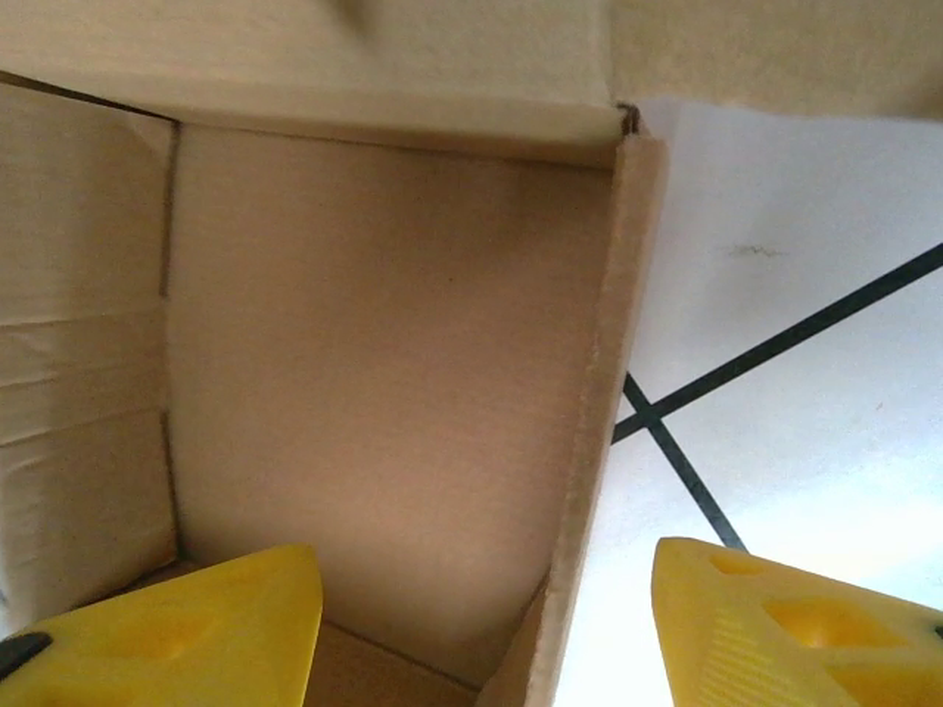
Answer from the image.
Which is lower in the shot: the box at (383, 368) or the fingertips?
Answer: The fingertips.
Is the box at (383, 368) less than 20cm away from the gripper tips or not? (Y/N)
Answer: Y.
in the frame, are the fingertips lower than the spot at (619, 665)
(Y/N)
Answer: N.
